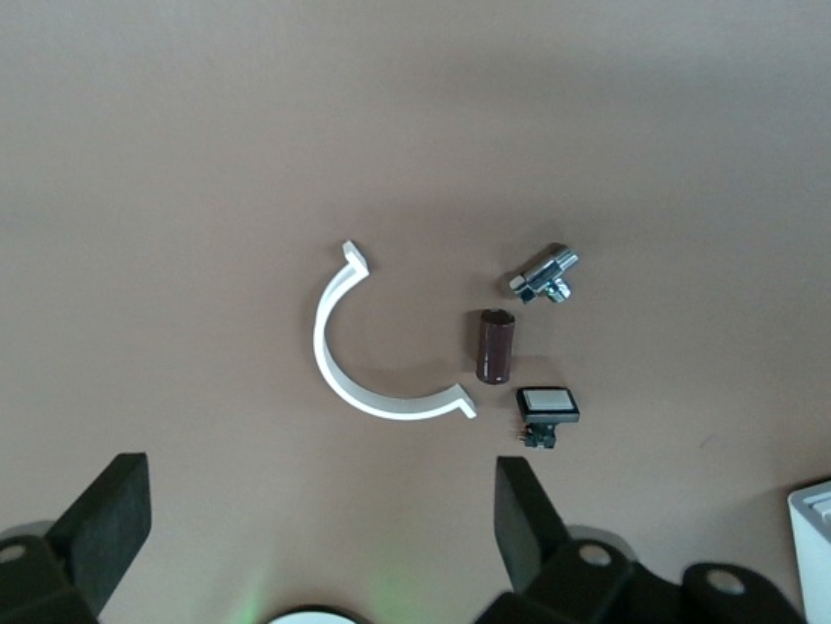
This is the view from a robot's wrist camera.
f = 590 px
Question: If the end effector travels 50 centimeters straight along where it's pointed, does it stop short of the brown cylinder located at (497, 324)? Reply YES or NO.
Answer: NO

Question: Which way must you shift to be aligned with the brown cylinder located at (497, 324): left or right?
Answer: right

